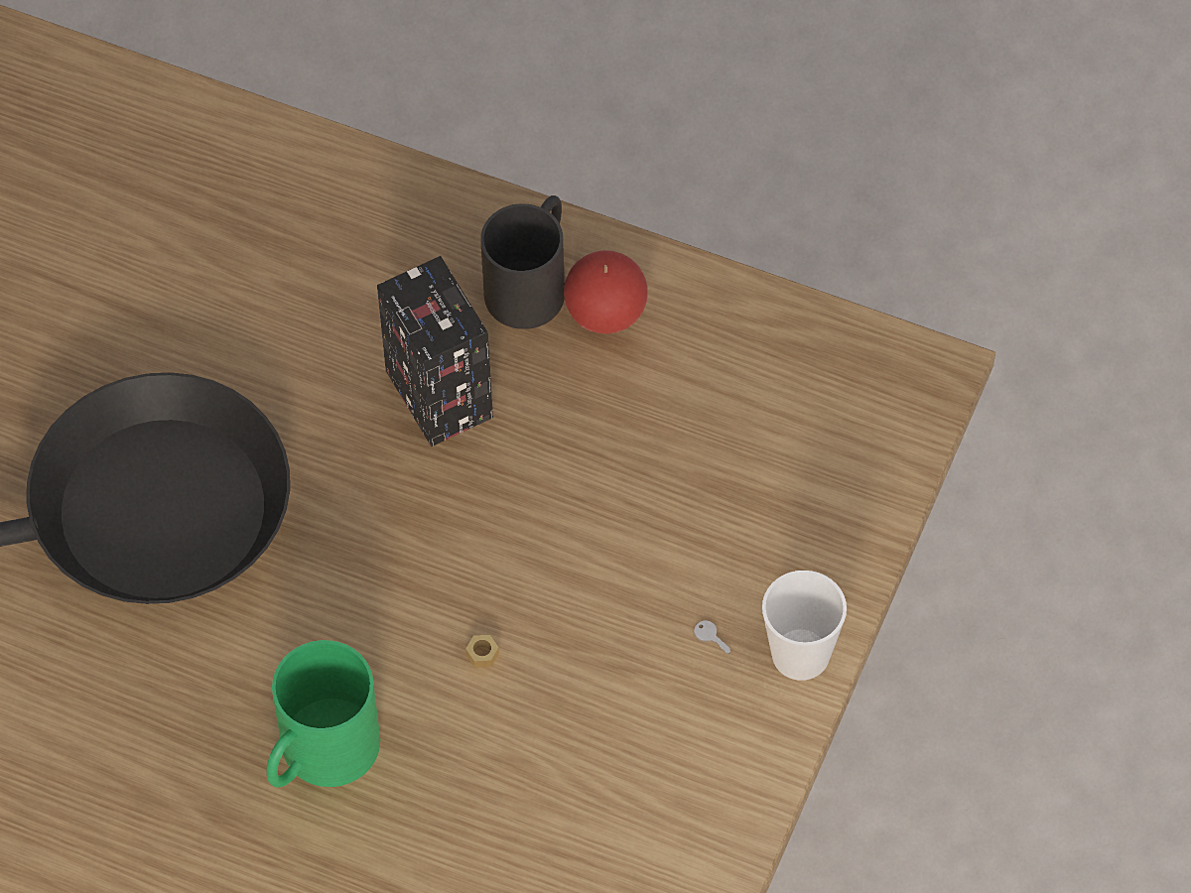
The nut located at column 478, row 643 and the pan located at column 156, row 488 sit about 1.1 ft from each other.
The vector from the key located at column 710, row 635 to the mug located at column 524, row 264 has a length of 1.4 ft.
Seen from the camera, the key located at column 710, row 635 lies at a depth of 12.5 ft.
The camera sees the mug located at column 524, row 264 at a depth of 13.1 ft.
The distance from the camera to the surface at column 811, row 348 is 13.0 ft.
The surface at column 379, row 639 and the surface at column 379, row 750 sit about 0.4 ft from each other.
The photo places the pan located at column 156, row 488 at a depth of 12.8 ft.
